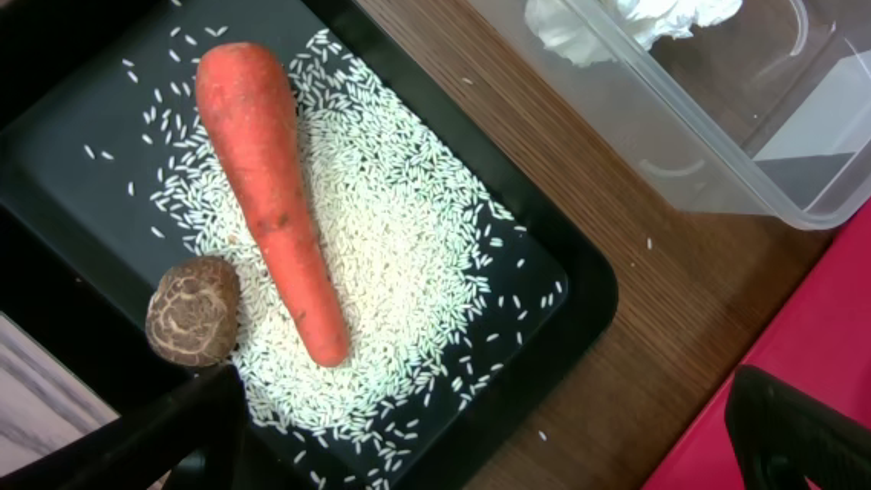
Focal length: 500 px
- I want to know how far the white tissue at pixel 654,5 is from the camera. Report lengths in inches. Format: JSON
- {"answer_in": 9.4}
- How far apart are the jaw tips and the black tray at pixel 69,101 (inches)? Format: JSON
- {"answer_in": 9.9}
- If I want the fingers aimed exactly at the white tissue at pixel 654,5, how do I shift them without going forward (inches)? Format: JSON Use signs: + is right and up.
- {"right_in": 3.1, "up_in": 2.3}
